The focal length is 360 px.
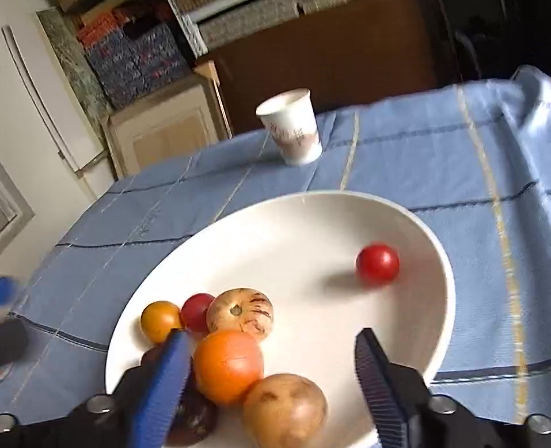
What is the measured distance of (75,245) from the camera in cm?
55.2

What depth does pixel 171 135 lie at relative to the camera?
140.3 cm

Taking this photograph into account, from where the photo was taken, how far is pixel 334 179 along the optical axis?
1.313ft

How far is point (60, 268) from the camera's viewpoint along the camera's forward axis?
0.499 meters

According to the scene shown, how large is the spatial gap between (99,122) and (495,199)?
67.82 inches

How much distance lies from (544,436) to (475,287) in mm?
179

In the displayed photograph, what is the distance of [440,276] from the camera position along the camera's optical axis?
19.6 centimetres

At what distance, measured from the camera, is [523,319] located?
0.176m

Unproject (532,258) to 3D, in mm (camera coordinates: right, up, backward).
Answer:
(183, -21, -205)

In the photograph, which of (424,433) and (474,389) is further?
(474,389)

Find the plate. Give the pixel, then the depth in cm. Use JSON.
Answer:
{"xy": [318, 222], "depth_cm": 31.2}

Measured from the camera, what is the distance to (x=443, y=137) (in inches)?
15.16

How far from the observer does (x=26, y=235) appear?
1.201m

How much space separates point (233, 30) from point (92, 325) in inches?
47.85

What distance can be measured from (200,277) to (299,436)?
19.7 cm

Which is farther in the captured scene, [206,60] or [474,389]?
[206,60]

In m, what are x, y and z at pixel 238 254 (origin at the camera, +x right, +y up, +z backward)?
(-0.035, -0.028, -0.329)

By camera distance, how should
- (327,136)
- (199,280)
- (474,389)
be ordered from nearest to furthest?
1. (474,389)
2. (199,280)
3. (327,136)
